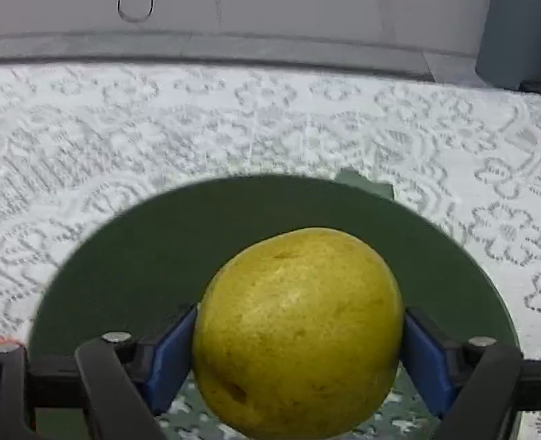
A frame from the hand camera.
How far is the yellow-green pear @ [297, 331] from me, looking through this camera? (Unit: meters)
0.113 m.
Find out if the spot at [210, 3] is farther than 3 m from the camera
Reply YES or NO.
NO.
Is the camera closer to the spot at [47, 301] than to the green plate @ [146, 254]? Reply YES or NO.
YES.
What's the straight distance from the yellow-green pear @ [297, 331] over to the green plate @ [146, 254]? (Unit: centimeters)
15.6 cm.
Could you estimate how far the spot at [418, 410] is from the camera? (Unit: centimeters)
23.6 cm.
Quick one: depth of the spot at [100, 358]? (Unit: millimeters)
92 mm.
